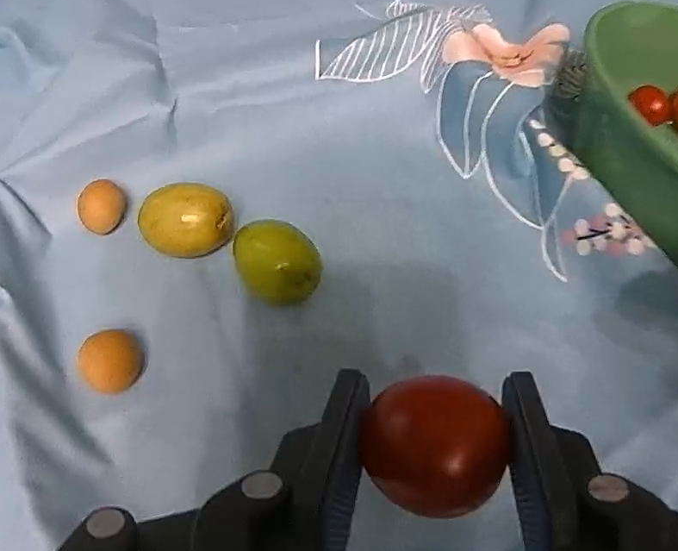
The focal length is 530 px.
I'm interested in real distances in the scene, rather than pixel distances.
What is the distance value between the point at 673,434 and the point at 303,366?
0.15 meters

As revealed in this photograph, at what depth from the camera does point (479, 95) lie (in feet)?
0.87

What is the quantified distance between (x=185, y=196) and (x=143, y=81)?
0.10 m

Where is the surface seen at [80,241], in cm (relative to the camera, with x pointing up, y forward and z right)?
(1.6, 25.0, -13.5)

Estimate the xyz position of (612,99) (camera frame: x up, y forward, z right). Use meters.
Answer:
(0.077, 0.199, 0.117)

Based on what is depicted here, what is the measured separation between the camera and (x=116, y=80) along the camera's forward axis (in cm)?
27.6

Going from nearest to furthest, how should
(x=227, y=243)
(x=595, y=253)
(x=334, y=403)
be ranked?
1. (x=334, y=403)
2. (x=595, y=253)
3. (x=227, y=243)

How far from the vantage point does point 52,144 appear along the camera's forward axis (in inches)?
9.81

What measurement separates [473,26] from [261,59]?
15.8 cm

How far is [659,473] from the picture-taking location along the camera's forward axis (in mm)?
159

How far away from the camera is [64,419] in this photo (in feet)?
0.63

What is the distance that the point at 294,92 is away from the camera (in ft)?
0.92

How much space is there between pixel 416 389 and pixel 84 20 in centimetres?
38.4

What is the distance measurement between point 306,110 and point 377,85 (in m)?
0.04

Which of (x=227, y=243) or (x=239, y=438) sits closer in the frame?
(x=239, y=438)

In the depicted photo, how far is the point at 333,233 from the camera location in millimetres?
253

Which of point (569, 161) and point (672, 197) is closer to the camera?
point (672, 197)

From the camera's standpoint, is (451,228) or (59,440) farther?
(451,228)

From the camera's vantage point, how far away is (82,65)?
11.18 inches

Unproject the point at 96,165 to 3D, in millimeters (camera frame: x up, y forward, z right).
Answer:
(56, 256, -130)

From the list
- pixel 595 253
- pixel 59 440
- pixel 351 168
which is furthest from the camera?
pixel 351 168

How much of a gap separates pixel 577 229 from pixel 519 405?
6.36 inches

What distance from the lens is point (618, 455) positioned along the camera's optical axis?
0.17 metres
